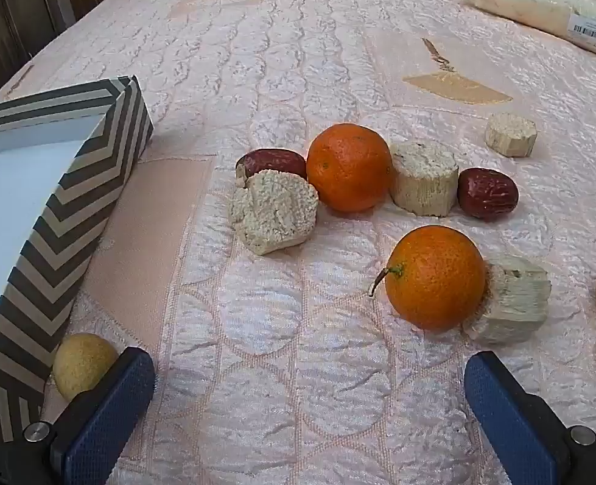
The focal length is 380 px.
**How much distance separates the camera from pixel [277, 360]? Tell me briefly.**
Maybe 11.3 cm.

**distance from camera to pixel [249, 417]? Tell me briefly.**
Estimated at 10.2 cm.

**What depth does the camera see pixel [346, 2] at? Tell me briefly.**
32.3 cm, roughly.

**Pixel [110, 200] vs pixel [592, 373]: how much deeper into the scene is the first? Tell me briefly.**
Roughly 4.8 cm farther from the camera.

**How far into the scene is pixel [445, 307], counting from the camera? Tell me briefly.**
10.1 cm, roughly.

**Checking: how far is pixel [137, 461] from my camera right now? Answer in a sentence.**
I'd say 9.2 cm.

